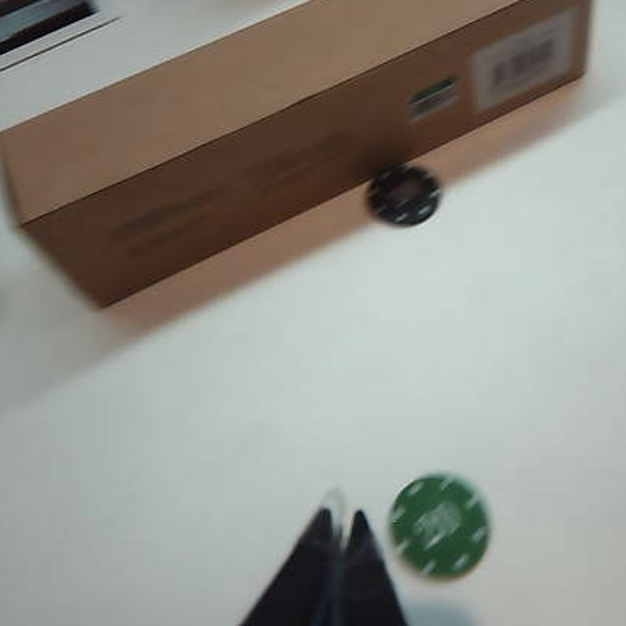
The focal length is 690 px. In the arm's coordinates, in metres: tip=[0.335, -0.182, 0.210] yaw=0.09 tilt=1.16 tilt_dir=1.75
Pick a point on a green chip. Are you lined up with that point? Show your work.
Green chip: pixel (439, 518)
Where the gripper would land if it went straight down: below the image
Gap right in the image ≈ -0.008 m
Gap up in the image ≈ 0.055 m
Image right, in the arm's axes = (cos(yaw), sin(yaw)) = (cos(0.09), sin(0.09)) = (0.996, 0.090)
Image up, in the arm's axes = (-sin(yaw), cos(yaw)) = (-0.090, 0.996)
Move = gap right × image right + gap up × image up = -0.008 × (0.996, 0.090) + 0.055 × (-0.090, 0.996) = (-0.013, 0.054) m
Target = tip + move = (0.335, -0.182) + (-0.013, 0.054) = (0.322, -0.128) m
Length of the move = √((-0.013)² + 0.054²) = 0.056 m
Lined up (within 0.02 m)? 0.056 ≥ 0.02, so no
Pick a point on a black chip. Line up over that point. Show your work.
Black chip: pixel (404, 192)
Where the gripper would land if it went straight down: below the image
Gap right in the image ≈ -0.024 m
Gap up in the image ≈ 0.216 m
Image right, in the arm's axes = (cos(yaw), sin(yaw)) = (cos(0.09), sin(0.09)) = (0.996, 0.090)
Image up, in the arm's axes = (-sin(yaw), cos(yaw)) = (-0.090, 0.996)
Move = gap right × image right + gap up × image up = -0.024 × (0.996, 0.090) + 0.216 × (-0.090, 0.996) = (-0.043, 0.213) m
Target = tip + move = (0.335, -0.182) + (-0.043, 0.213) = (0.292, 0.031) m
Length of the move = √((-0.043)² + 0.213²) = 0.217 m
Lined up before moving (within 0.02 m)? 0.217 ≥ 0.02, so no
